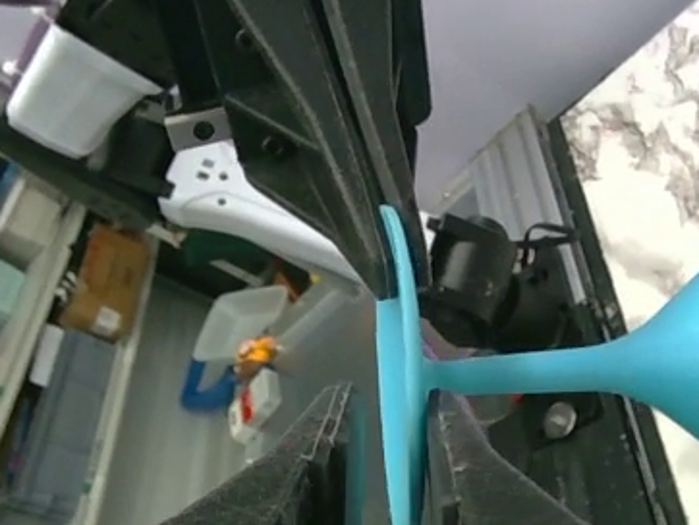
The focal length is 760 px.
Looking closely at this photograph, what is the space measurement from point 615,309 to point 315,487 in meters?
0.544

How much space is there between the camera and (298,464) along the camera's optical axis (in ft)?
0.325

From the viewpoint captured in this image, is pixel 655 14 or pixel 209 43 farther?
pixel 655 14

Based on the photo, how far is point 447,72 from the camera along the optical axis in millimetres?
794

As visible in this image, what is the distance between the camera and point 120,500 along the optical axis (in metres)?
2.501

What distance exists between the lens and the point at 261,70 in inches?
8.12

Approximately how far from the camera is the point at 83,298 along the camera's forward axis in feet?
8.132

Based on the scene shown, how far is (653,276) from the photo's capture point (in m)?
0.567

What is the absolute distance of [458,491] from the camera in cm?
8.7

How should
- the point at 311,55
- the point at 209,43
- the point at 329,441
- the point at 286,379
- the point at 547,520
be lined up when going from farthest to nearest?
the point at 286,379, the point at 209,43, the point at 311,55, the point at 329,441, the point at 547,520

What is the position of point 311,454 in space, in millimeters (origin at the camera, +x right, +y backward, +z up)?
(-5, -102, -26)

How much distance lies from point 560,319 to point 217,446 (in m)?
2.488

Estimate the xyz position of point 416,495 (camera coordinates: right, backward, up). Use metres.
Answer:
(0.012, -0.131, -0.041)

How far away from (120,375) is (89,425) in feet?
0.708

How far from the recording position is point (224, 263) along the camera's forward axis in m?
2.880

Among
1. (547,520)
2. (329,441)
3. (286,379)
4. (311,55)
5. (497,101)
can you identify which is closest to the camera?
(547,520)

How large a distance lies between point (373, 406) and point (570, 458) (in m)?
0.287

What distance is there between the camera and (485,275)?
0.549m

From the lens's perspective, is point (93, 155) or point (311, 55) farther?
point (93, 155)

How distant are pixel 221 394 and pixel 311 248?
96.42 inches

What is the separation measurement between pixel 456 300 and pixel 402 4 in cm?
34.6

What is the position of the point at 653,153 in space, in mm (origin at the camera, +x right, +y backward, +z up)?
(260, -630, 93)

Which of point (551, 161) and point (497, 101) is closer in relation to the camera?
point (551, 161)
